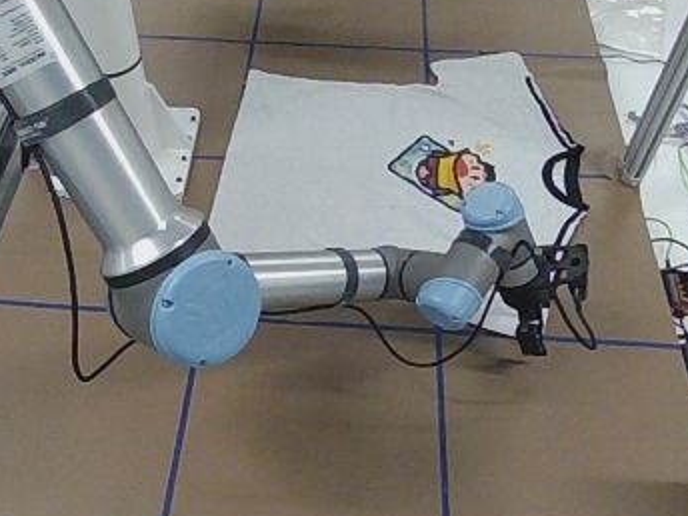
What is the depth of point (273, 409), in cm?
115.1
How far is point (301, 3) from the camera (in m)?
1.812
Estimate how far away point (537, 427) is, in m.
1.141
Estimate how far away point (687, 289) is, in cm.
138.4
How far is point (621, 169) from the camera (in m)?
1.432
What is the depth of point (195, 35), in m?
1.733
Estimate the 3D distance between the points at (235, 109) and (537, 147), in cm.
63.3
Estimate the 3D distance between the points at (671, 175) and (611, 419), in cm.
75.2
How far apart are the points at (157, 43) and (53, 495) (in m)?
1.115
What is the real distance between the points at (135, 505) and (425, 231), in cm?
71.2
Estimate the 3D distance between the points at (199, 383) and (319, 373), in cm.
19.3
